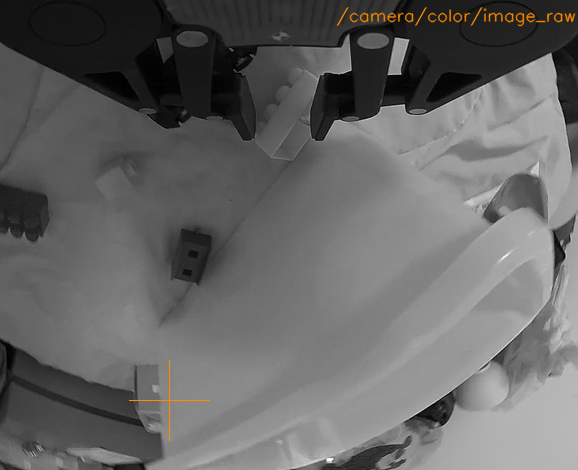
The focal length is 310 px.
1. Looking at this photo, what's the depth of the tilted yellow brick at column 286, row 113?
Roughly 6.0 in
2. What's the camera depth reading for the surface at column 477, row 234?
Roughly 3.3 in
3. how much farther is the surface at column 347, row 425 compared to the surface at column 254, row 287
Roughly 3.3 in
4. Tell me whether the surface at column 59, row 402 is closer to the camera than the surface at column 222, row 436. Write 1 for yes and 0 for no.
0
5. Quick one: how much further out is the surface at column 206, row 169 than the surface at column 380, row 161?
Roughly 1.6 in
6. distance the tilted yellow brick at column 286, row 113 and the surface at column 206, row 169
Roughly 2.3 in
